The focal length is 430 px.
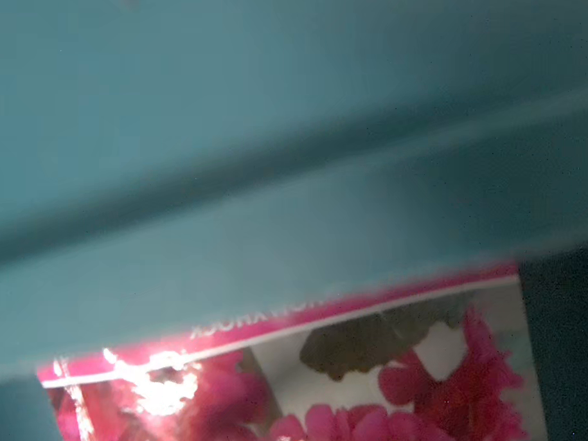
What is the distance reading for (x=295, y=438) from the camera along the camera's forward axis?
8.8 cm

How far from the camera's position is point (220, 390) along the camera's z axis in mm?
91

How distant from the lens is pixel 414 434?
8.3 centimetres

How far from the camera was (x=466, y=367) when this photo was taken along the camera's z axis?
81 mm

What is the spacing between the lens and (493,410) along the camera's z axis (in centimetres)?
8.0

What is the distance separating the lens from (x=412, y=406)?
0.083 m

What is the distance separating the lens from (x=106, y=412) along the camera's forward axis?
3.85 inches
